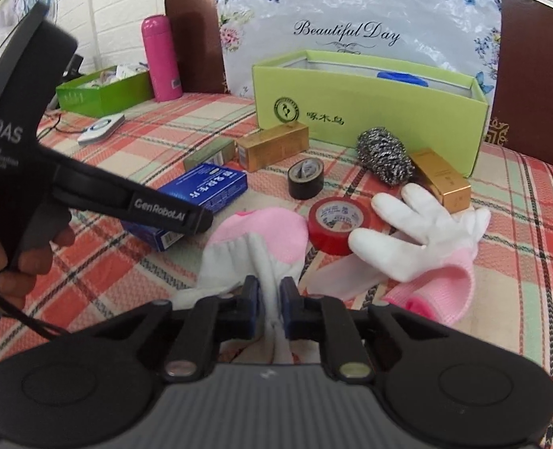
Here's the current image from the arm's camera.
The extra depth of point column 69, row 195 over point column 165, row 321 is 29 mm.
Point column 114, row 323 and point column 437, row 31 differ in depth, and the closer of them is point column 114, row 323.
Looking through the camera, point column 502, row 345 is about 141 mm away.
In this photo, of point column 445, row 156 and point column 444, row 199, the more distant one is point column 445, row 156.
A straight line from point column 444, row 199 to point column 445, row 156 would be 84 mm long.
